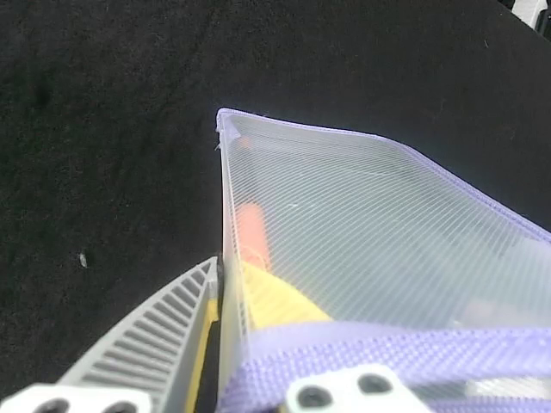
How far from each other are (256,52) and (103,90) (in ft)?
0.335

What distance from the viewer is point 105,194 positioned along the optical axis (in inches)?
9.48

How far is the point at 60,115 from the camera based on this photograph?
237mm

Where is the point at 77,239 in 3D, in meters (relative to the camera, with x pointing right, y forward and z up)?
(-0.114, 0.236, -0.023)

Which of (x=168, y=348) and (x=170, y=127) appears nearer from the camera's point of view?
(x=168, y=348)

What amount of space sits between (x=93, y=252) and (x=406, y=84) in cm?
24.3

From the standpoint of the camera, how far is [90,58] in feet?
0.795

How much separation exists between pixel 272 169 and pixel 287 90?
0.208 ft

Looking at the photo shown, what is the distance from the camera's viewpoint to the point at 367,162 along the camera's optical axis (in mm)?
264

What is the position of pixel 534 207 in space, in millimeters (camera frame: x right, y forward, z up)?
(208, 305, -5)

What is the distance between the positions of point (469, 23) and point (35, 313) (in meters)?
0.361

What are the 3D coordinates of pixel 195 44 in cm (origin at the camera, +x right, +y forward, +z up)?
(-4.6, 25.7, 10.3)

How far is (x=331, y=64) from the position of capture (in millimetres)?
276

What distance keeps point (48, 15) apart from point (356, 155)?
212mm

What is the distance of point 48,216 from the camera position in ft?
0.765

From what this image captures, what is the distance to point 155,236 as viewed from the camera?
24.5cm

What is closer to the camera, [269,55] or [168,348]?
[168,348]

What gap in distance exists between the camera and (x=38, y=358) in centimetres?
22.8

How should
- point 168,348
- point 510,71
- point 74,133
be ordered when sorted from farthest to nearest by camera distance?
point 510,71 → point 74,133 → point 168,348

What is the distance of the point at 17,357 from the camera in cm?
22.5

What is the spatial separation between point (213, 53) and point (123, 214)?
0.392 ft

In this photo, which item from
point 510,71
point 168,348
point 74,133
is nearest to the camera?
point 168,348

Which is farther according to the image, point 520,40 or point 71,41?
point 520,40
